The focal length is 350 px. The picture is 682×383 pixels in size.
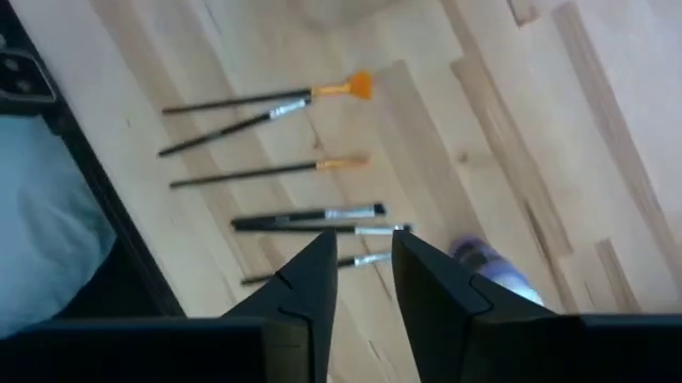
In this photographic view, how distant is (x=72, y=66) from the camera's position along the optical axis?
0.297 metres

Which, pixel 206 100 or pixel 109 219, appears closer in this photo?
pixel 206 100

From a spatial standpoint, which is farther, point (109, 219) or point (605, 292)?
point (109, 219)

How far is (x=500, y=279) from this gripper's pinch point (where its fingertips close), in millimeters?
136

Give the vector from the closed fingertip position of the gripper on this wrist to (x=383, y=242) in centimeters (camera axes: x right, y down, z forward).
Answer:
(2.7, 2.7, 18.5)

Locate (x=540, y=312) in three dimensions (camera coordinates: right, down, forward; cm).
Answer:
(3.6, 2.2, 6.0)

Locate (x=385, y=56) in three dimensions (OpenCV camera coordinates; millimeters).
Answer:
(37, -105, 274)

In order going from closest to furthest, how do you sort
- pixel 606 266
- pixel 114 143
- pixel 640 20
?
pixel 640 20 < pixel 606 266 < pixel 114 143

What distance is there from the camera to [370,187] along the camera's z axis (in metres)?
0.290

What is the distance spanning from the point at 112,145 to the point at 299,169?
170 millimetres

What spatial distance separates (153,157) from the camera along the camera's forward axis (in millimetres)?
302

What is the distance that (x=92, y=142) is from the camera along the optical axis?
0.305 meters

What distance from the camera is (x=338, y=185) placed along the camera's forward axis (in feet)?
0.957

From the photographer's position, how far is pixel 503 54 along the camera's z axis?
0.266 meters

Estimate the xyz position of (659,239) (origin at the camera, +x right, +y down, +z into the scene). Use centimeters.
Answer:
(25.8, 4.1, 27.5)

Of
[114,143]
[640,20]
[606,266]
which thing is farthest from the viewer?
[114,143]

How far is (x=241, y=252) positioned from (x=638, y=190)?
332mm

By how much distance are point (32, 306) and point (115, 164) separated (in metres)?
0.353

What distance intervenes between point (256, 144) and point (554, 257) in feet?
0.875

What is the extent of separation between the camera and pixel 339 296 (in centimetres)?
30.6

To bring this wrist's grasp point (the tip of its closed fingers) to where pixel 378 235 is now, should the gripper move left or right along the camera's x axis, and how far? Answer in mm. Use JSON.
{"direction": "right", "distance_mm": 23}

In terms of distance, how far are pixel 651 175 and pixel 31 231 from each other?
2.127ft

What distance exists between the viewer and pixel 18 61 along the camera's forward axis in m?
0.273

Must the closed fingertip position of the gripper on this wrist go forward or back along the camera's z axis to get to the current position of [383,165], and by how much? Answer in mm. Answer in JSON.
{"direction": "forward", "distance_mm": 177}

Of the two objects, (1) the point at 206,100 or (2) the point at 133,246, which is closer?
(1) the point at 206,100

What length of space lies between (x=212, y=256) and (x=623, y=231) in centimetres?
34.7

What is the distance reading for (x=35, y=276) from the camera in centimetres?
46.4
